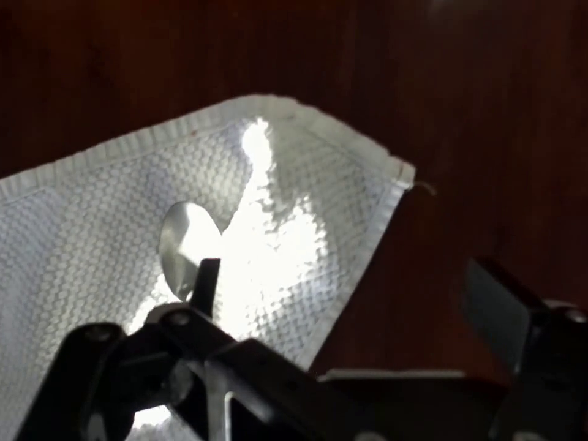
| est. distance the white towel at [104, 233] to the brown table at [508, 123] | 20 cm |
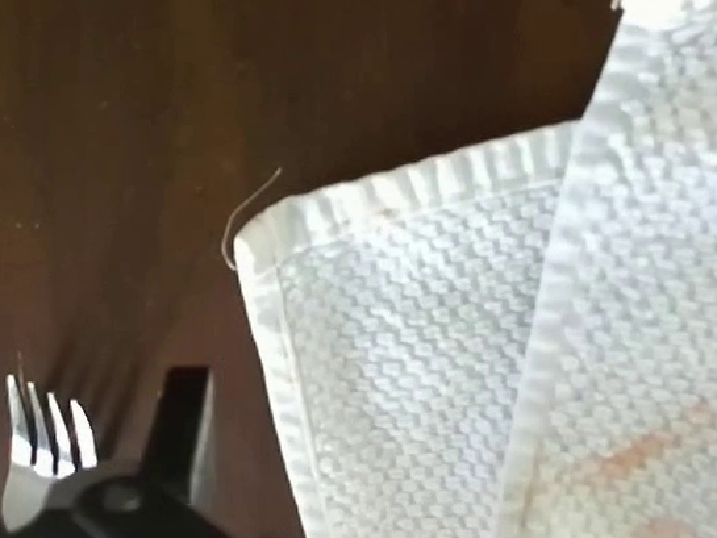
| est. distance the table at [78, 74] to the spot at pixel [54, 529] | 14 cm |
